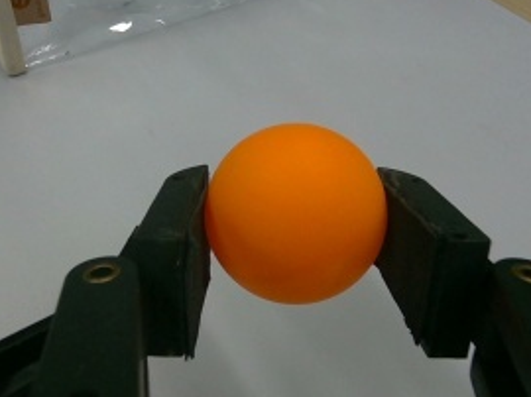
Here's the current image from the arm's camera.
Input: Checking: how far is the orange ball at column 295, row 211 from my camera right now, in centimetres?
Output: About 7.6 cm
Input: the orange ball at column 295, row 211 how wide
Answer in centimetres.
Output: About 3.6 cm
